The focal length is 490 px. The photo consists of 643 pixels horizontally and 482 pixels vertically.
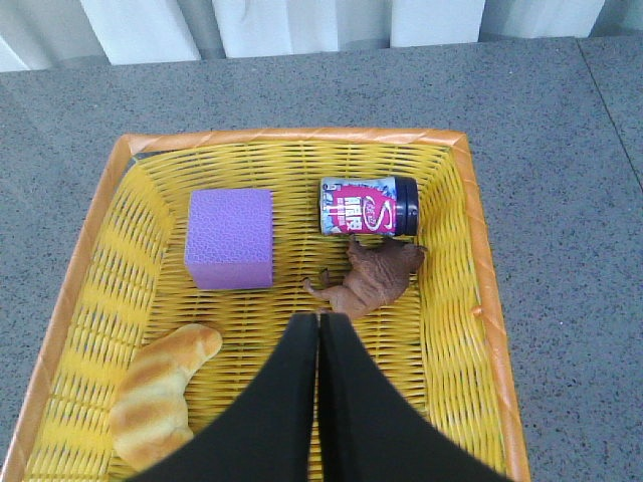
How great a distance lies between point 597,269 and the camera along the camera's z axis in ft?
1.33

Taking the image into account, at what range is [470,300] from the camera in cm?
33.8

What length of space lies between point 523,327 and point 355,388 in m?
0.34

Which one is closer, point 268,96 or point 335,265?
point 335,265

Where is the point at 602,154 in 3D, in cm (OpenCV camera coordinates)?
(26.3, -7.0, 46.3)

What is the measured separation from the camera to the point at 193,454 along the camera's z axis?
2.39 inches

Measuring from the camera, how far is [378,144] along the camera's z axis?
407 millimetres

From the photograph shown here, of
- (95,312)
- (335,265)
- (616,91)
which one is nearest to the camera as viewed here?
(95,312)

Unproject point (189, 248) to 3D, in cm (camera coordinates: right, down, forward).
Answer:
(-9.2, 1.4, 35.3)

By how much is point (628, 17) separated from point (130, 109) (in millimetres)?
545

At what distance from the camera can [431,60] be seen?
21.01 inches

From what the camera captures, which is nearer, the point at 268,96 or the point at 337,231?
the point at 337,231

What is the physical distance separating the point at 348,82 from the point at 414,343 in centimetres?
28.7

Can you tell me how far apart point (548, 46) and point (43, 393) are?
559 mm

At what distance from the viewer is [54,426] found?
305 mm

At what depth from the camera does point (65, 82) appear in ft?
1.75

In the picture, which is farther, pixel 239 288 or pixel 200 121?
pixel 200 121

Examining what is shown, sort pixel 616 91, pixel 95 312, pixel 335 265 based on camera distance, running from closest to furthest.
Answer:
pixel 95 312 → pixel 335 265 → pixel 616 91

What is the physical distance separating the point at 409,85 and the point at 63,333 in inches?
15.36

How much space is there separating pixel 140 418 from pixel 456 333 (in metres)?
0.21

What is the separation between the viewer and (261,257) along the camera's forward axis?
1.155 ft

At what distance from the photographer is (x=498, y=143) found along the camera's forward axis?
47.4 cm

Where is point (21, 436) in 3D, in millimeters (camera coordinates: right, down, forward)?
(-172, 120, 289)
